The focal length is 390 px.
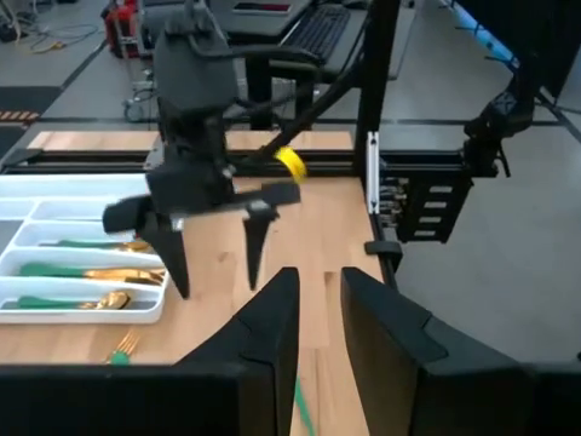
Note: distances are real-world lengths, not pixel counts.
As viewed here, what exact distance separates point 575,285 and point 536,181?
2.423 ft

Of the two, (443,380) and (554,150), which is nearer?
(443,380)

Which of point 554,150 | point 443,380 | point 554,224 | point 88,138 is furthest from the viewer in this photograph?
point 554,150

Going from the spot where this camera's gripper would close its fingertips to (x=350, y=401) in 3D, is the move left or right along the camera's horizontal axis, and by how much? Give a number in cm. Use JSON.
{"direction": "right", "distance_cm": 6.5}

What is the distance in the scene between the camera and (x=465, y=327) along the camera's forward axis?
150.3 cm

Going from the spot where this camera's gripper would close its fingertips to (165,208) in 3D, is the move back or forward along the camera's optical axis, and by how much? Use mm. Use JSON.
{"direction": "forward", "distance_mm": 247}

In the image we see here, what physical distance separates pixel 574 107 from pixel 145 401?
354.4 cm

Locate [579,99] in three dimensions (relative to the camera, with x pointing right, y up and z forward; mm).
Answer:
(2113, 865, 2892)

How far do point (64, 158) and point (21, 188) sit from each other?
0.432 feet

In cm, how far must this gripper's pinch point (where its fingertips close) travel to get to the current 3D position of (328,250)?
55.7

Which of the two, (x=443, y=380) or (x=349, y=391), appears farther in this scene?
(x=349, y=391)

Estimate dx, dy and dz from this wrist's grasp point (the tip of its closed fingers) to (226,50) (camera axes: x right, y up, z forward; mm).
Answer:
(-56, 147, 187)

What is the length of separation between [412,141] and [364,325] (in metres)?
2.583

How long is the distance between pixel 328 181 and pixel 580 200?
75.53 inches

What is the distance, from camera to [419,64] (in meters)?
3.384

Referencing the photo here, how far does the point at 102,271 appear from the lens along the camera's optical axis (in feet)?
1.991

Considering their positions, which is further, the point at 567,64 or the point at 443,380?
the point at 567,64

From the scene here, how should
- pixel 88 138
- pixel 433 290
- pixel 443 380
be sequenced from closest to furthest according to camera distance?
pixel 443 380
pixel 88 138
pixel 433 290

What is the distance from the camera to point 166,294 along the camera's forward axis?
1.937 feet

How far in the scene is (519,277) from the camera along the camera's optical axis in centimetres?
168.7

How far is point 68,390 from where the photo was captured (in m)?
0.034

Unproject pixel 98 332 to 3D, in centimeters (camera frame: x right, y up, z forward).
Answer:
(-27.0, -16.1, 54.2)

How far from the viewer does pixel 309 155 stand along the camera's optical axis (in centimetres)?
84.0

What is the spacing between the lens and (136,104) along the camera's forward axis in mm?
2698

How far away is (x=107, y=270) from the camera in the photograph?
0.609 metres

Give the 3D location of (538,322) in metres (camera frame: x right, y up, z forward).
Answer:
(0.959, -0.406, 1.522)

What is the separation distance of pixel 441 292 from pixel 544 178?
1.123 m
